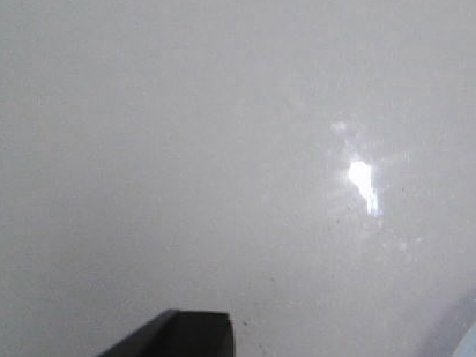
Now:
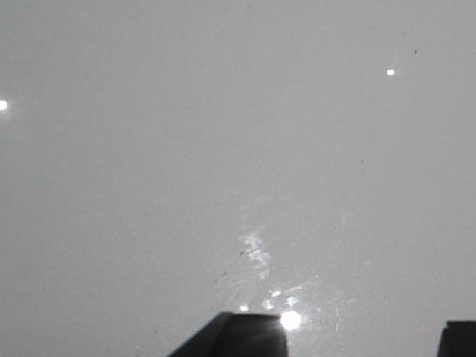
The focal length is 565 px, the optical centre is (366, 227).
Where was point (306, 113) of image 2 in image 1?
[429, 18]
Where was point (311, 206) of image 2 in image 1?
[433, 141]
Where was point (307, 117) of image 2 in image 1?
[430, 23]
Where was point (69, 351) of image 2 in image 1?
[196, 292]
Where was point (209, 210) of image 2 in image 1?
[324, 141]
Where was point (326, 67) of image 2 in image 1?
out of view
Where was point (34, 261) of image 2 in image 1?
[152, 190]
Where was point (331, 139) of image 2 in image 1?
[457, 54]
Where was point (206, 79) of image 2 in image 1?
out of view
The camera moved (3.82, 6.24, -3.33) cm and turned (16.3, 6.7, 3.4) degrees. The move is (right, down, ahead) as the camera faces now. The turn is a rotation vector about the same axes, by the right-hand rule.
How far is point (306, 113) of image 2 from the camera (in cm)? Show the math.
In image 1: (429, 18)
Lens distortion: small
With the camera's turn undone = (429, 18) rotated by (-16.3, -6.7, -3.4) degrees = (353, 187)
Shift in y = 187 - 113 = 74 px
Pixels from centre = 187 - 227 = -40 px
Depth = (focal length * move down - pixels from centre * move ahead) / shift = (565 * 6.24 - (-40) * (-3.33)) / 74 = (3525.6 - 133.2) / 74 = 3392.4 / 74 = 45.8 cm
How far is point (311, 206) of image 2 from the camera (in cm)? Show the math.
In image 1: (433, 141)
Lens distortion: small
With the camera's turn undone = (433, 141) rotated by (-16.3, -6.7, -3.4) degrees = (366, 301)
Shift in y = 301 - 206 = 95 px
Pixels from centre = 301 - 227 = 74 px
Depth = (focal length * move down - pixels from centre * move ahead) / shift = (565 * 6.24 - 74 * (-3.33)) / 95 = (3525.6 - (-246.42)) / 95 = 3772.02 / 95 = 39.7 cm
